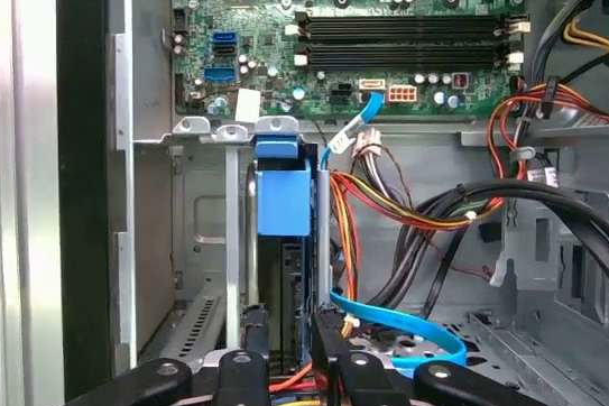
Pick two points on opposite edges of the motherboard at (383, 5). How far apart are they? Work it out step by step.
Real size ≈ 24.7 cm
Edge pixels: (174, 5), (525, 5)
Size in the image = 525 − 174 = 351 px
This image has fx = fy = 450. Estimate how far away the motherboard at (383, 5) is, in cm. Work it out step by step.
Distance = focal length × real size / size in the image = 450 × 24.7 / 351 = 31.7 cm
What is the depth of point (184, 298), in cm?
34.2
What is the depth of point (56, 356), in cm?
35.4
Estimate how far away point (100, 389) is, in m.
0.10
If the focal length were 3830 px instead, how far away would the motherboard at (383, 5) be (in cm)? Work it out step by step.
Distance = focal length × real size / size in the image = 3830 × 24.7 / 351 = 269.5 cm
